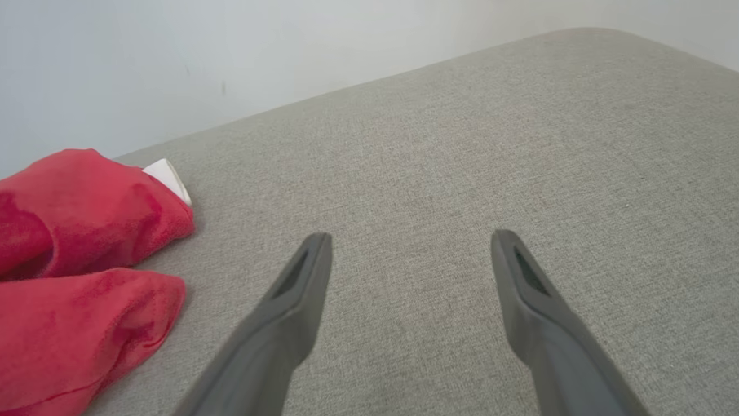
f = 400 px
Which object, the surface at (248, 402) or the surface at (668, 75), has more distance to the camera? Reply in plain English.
That would be the surface at (668, 75).
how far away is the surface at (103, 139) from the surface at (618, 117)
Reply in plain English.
Roughly 65.3 cm in a straight line.
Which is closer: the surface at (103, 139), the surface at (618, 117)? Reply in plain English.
Pretty sure it's the surface at (618, 117).
